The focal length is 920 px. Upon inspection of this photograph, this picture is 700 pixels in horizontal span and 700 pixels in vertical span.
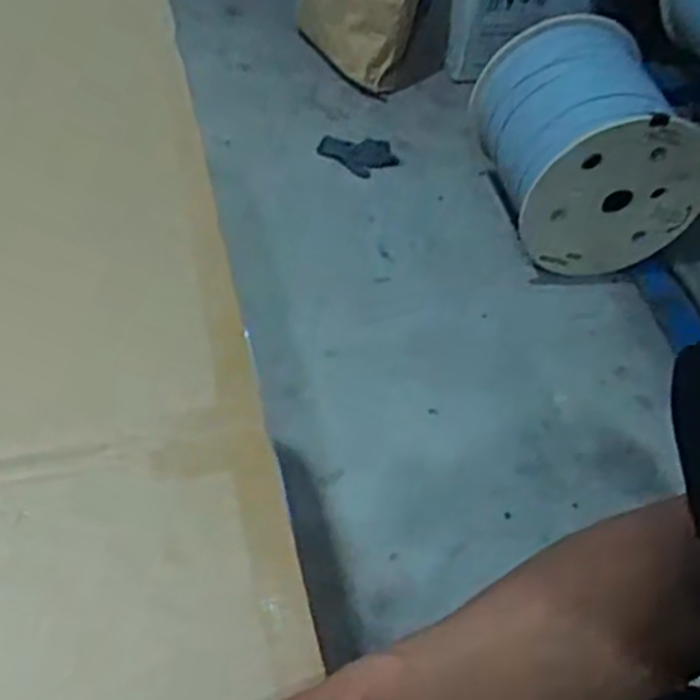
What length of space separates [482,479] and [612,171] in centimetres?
57.2

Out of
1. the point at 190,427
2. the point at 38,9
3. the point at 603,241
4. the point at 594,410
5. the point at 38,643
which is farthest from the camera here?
the point at 603,241

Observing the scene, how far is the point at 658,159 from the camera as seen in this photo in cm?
156.2

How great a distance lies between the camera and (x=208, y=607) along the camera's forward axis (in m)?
0.476

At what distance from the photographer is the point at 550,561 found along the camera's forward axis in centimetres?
45.4

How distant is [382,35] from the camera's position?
2.031 m

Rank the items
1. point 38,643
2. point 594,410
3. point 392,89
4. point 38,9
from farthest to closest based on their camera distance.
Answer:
point 392,89 → point 594,410 → point 38,9 → point 38,643

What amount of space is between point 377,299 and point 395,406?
23.1cm

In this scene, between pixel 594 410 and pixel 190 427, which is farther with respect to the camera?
pixel 594 410

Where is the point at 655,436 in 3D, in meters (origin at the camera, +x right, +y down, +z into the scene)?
(0.488, 0.138, 1.477)

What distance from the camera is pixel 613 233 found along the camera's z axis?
5.461ft

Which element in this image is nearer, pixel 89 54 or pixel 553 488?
pixel 89 54

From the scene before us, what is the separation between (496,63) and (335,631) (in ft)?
3.543

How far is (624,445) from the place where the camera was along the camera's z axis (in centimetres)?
146.9

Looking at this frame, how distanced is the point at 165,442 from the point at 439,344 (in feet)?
3.619

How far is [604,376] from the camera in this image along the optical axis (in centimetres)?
154.2

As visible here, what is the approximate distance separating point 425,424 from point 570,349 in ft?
1.005

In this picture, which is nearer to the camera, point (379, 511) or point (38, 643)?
point (38, 643)

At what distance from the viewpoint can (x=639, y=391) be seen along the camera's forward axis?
1.525m

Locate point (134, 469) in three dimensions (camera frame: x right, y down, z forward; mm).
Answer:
(-121, 67, 513)

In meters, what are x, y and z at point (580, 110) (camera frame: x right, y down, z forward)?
(0.386, -0.402, 1.550)

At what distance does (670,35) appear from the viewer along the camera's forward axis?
1.981m

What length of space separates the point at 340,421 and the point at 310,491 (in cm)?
14.1
